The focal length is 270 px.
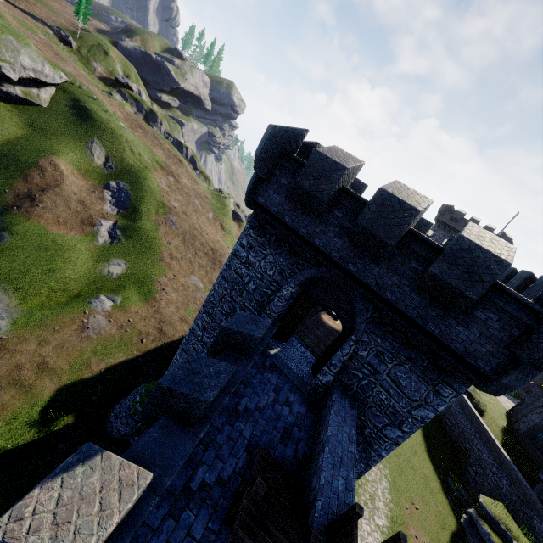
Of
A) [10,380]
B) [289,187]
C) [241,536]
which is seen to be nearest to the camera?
[241,536]

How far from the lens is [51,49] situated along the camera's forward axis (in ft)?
140

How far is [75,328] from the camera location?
19484 mm

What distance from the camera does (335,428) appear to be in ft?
27.4

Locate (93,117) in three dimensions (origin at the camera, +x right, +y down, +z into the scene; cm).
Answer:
(-2324, -2014, 3550)

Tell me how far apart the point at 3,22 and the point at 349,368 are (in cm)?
5046

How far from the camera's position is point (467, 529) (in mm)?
19875

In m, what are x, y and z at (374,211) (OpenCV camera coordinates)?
(3.11, -1.80, 8.18)

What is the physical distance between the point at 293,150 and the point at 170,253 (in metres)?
24.8

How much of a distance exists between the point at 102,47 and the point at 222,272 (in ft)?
227

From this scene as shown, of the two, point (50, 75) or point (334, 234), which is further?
point (50, 75)

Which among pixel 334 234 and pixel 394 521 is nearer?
pixel 334 234

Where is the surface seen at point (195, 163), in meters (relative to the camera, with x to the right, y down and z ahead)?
(-16.59, -23.63, 59.31)

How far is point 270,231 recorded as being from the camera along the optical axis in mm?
11234

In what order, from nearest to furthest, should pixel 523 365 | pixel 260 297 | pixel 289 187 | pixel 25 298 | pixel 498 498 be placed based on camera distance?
pixel 523 365
pixel 289 187
pixel 260 297
pixel 25 298
pixel 498 498

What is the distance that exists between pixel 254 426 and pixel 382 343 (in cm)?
498

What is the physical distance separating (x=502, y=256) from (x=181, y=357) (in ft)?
46.4

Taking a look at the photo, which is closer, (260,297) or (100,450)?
(100,450)

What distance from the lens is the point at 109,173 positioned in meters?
35.1

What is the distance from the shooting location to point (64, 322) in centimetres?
1948

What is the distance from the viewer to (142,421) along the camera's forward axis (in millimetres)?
6508

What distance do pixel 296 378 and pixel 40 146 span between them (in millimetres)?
37743

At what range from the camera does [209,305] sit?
13.3 meters
